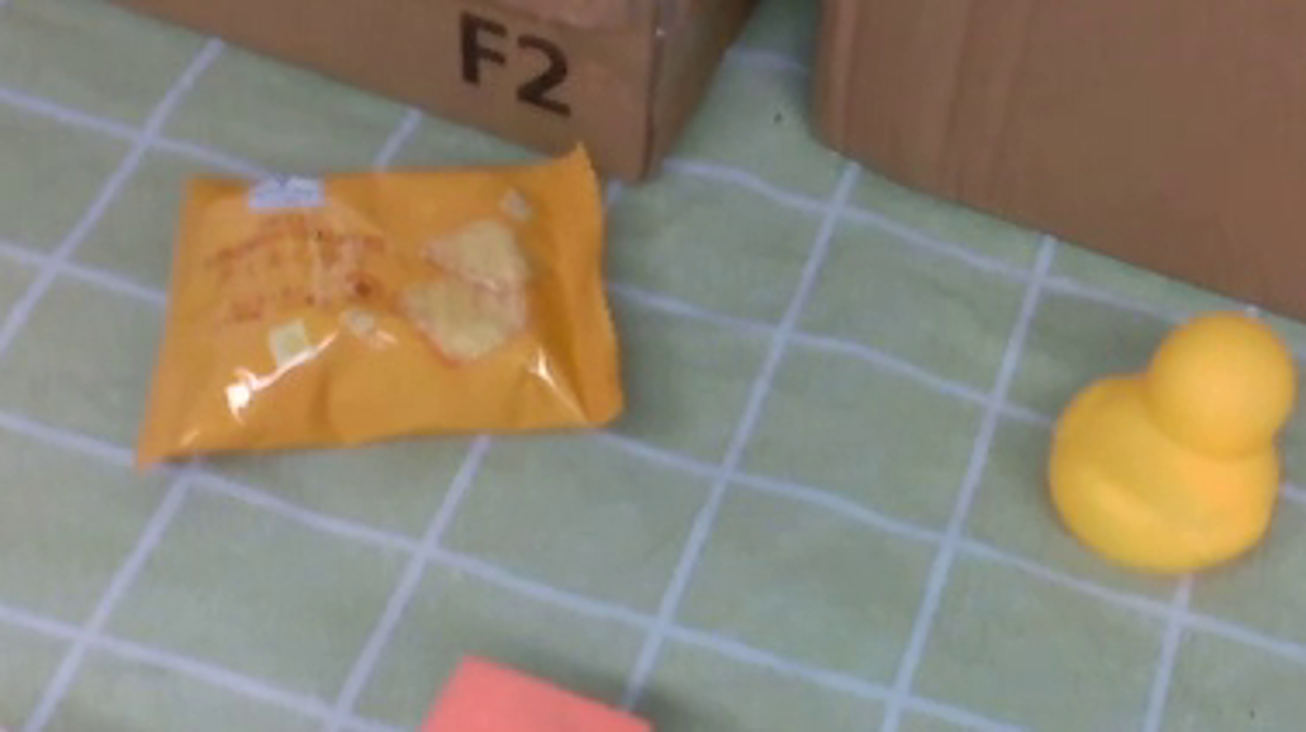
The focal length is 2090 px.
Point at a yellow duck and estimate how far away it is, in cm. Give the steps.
Location: (1166, 474)
Opposite edges: (1149, 567), (1190, 322)
Apparent span = √((1190 − 1149)² + (567 − 322)²) = 248 px
Real span ≈ 4.9 cm
Distance from the camera = focal length × real span ÷ apparent span = 2090 × 4.9 ÷ 248 = 41.3 cm
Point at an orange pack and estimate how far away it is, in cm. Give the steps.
Location: (367, 309)
Opposite edges: (166, 323), (600, 285)
Apparent span = √((600 − 166)² + (323 − 285)²) = 436 px
Real span ≈ 8.4 cm
Distance from the camera = focal length × real span ÷ apparent span = 2090 × 8.4 ÷ 436 = 40.3 cm
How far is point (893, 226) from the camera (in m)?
0.470
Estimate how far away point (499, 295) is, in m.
0.413
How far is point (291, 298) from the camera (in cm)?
40.1
